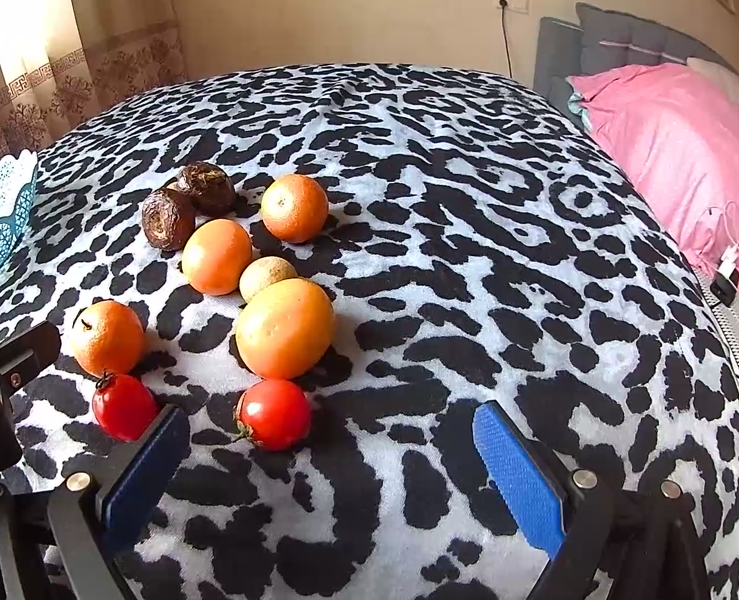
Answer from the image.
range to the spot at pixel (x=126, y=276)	0.182 m.
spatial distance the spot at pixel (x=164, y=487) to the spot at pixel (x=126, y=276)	0.156 m.
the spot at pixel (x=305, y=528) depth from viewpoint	0.102 m.
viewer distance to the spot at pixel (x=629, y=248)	0.201 m.
